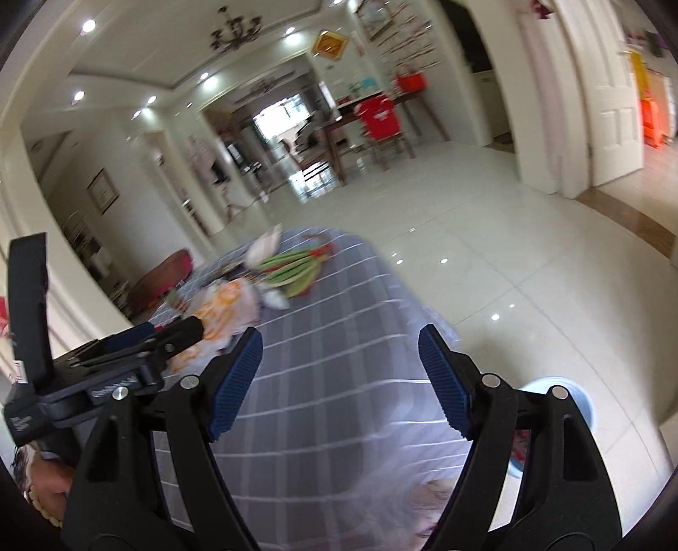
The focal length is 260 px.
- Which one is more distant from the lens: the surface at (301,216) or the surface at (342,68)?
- It would be the surface at (342,68).
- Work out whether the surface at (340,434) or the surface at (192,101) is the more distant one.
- It's the surface at (192,101).
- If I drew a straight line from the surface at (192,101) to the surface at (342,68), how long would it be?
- It's about 2.58m.
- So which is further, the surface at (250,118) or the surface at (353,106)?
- The surface at (250,118) is further away.
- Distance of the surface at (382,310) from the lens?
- It's 0.22m away.
